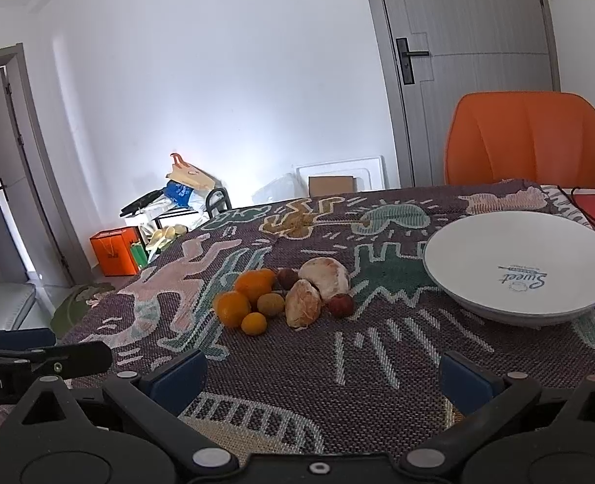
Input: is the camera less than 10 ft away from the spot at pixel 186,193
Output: Yes
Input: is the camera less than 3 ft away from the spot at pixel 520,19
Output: No
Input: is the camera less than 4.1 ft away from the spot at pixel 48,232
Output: No
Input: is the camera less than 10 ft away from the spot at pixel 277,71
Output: Yes
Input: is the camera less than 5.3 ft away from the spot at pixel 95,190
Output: No
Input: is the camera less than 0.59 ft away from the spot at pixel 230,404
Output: No
